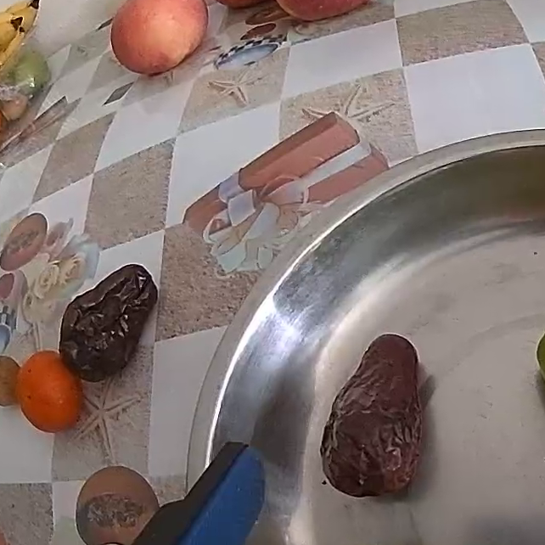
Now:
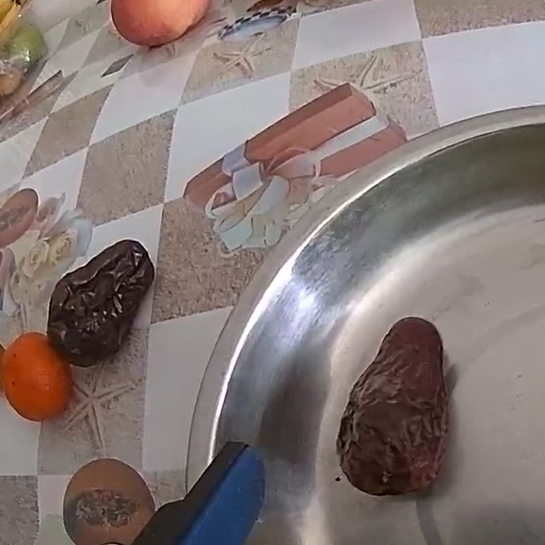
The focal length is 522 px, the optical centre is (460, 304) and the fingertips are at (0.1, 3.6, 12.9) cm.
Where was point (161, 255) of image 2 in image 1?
[163, 277]
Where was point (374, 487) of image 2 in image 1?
[353, 489]
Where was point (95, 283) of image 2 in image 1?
[103, 306]
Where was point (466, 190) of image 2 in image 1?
[439, 215]
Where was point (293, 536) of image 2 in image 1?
[286, 537]
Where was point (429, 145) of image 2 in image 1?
[405, 173]
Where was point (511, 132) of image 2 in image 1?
[479, 160]
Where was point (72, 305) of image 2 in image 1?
[82, 325]
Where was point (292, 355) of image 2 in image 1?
[280, 371]
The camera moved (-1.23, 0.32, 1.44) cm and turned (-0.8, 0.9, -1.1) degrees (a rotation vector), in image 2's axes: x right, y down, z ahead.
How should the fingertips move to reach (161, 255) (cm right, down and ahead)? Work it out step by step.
Match in image 1: (163, 277)
Lens distortion: too large to triangulate
Depth ≈ 20.4 cm
Right of the camera ≈ -13.3 cm
Down from the camera ≈ -2.2 cm
Offset = (right, down, depth) - fingertips = (-13.3, -2.2, 20.4) - (0.1, 3.6, 12.9) = (-13.4, -5.8, 7.5) cm
Is that point where the fingertips would close? no
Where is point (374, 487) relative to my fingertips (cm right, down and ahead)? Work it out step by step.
Match in image 1: (353, 489)
Lens distortion: too large to triangulate
Depth ≈ 13.7 cm
Right of the camera ≈ -2.4 cm
Down from the camera ≈ 5.1 cm
Offset = (right, down, depth) - fingertips = (-2.4, 5.1, 13.7) - (0.1, 3.6, 12.9) = (-2.5, 1.5, 0.8) cm
Is that point where the fingertips would close? maybe
